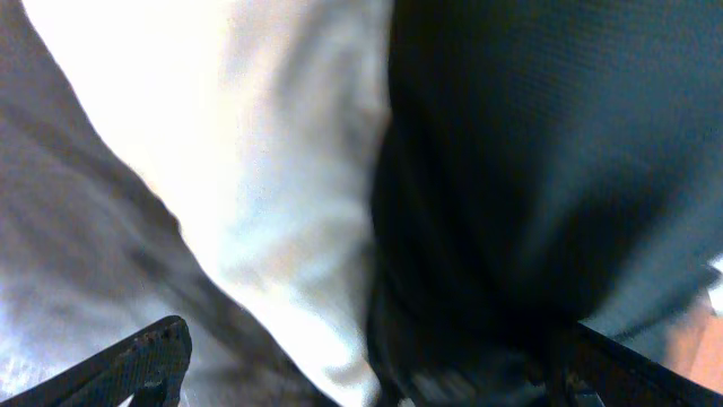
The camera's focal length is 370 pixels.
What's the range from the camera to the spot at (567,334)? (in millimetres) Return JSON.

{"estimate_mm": 82}

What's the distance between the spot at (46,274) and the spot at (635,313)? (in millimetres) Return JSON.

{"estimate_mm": 164}

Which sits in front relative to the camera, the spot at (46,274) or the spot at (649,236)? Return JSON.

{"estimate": "spot at (649,236)"}

